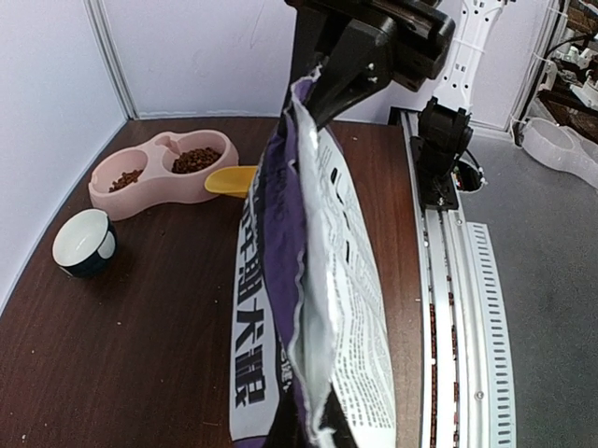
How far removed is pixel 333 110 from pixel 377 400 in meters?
0.163

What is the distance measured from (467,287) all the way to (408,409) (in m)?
0.193

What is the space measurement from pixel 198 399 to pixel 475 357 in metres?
0.349

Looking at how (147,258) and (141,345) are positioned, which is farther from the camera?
(147,258)

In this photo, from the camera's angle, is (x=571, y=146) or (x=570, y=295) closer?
(x=570, y=295)

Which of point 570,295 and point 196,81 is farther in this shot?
point 196,81

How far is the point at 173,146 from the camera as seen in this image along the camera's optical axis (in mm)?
560

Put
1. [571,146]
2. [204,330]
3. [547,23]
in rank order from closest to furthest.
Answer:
1. [204,330]
2. [547,23]
3. [571,146]

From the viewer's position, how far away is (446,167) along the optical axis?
1.657ft

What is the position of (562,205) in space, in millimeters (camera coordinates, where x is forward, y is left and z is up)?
(504, -527, 58)

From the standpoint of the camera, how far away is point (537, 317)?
0.368 m

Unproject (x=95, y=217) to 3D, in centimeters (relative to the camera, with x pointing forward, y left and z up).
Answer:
(43.3, 34.5, 2.6)

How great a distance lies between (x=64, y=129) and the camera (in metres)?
0.534

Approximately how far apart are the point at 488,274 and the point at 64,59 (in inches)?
36.80

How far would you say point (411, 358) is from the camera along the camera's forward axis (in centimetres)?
35.3

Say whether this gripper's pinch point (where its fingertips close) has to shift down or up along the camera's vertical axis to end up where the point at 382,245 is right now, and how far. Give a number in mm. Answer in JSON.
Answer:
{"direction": "up", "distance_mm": 36}

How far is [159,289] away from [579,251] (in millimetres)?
723

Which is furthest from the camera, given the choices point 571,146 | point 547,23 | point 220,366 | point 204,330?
point 571,146

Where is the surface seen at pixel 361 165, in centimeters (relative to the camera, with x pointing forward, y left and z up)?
(57.0, -9.9, 12.7)

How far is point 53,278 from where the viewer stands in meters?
0.426

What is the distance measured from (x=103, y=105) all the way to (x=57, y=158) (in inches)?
7.98

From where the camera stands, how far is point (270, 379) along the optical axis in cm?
11.7

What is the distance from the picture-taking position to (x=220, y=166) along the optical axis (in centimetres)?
50.6

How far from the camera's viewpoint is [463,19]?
1.113ft

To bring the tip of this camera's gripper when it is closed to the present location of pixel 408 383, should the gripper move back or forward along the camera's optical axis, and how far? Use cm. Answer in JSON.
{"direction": "forward", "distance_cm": 24.2}

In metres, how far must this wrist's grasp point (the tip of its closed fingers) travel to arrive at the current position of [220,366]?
0.301

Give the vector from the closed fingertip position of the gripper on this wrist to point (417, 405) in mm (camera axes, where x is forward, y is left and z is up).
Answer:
(224, -127, -149)
